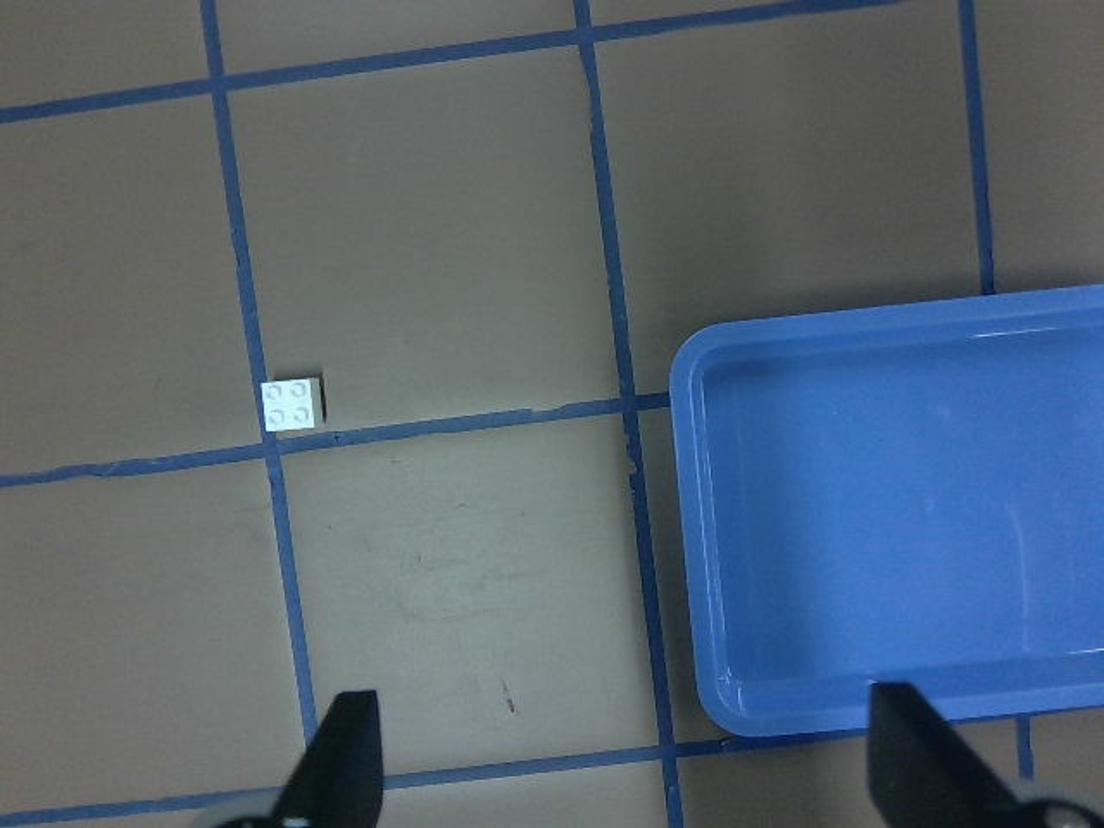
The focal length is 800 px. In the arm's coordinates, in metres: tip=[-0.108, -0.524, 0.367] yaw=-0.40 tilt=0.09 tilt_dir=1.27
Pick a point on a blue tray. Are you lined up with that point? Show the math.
Blue tray: pixel (890, 466)
Spot straight below the gripper: (585, 491)
Offset right in the picture ≈ 0.201 m
Offset up in the picture ≈ 0.015 m
Picture right, in the arm's axes = (cos(yaw), sin(yaw)) = (cos(-0.40), sin(-0.40)) = (0.921, -0.389)
Picture up, in the arm's axes = (-sin(yaw), cos(yaw)) = (0.389, 0.921)
Move = offset right × picture right + offset up × picture up = 0.201 × (0.921, -0.389) + 0.015 × (0.389, 0.921) = (0.191, -0.064) m
Target = tip + move = (-0.108, -0.524) + (0.191, -0.064) = (0.083, -0.588) m
Length of the move = √(0.191² + (-0.064)²) = 0.201 m
Lined up (within 0.02 m)? 0.201 ≥ 0.02, so no
